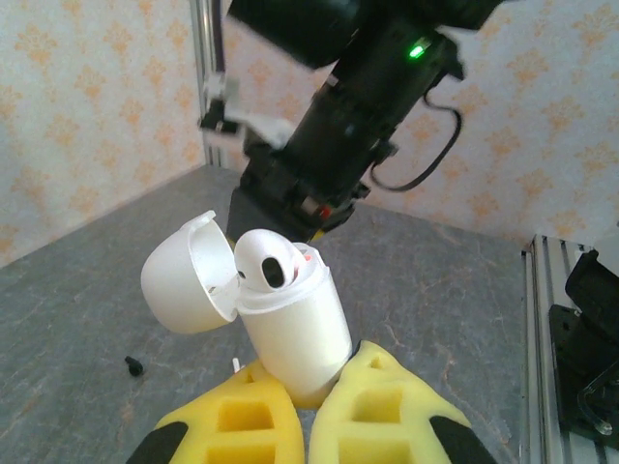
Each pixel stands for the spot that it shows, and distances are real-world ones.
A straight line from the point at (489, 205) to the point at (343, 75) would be 23.4 in long.
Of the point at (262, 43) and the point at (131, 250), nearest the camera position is the point at (131, 250).
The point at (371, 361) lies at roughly 3.1 in from the camera.
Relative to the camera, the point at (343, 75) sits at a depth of 9.0 in.
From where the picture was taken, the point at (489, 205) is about 28.4 in away.
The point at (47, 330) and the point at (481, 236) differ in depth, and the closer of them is the point at (47, 330).
